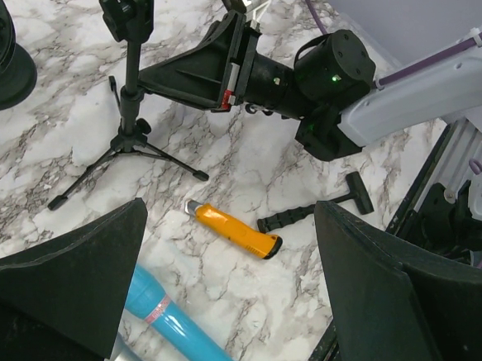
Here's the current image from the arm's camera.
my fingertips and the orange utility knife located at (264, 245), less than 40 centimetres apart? yes
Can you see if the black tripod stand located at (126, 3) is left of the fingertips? yes
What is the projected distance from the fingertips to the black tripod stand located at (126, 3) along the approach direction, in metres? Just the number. 0.124
